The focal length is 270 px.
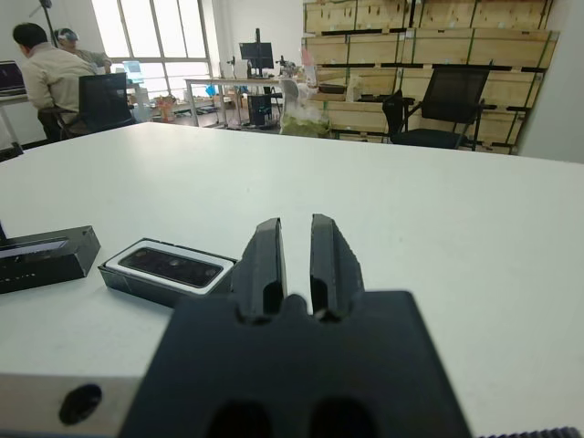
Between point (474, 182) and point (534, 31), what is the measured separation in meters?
2.824

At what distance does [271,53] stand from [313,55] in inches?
35.16

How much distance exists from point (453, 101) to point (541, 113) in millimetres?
790

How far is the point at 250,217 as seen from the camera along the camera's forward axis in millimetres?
348

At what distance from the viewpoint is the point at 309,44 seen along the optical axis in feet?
9.705

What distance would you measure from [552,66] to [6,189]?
10.851 ft

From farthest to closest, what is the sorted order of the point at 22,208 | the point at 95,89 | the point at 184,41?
the point at 184,41, the point at 95,89, the point at 22,208

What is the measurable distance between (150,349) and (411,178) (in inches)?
17.55

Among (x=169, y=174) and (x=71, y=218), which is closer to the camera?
(x=71, y=218)

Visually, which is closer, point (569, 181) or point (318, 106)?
point (569, 181)

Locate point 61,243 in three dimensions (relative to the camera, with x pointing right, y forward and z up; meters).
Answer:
(-0.226, 0.252, -0.009)

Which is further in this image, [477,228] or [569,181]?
[569,181]

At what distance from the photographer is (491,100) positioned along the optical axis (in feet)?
8.247

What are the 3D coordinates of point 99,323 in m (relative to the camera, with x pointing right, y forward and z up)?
(-0.153, 0.203, -0.068)

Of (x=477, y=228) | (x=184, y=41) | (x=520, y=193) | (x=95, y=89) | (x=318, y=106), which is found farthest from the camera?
(x=184, y=41)

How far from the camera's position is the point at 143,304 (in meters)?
0.220

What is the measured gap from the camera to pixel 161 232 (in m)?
0.317

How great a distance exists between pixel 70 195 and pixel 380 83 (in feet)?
10.011

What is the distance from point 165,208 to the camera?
1.213 feet

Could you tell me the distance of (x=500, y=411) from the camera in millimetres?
152

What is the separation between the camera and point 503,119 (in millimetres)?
2536

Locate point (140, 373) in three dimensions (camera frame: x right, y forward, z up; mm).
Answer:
(-101, 170, -88)

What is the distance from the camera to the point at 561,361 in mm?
177
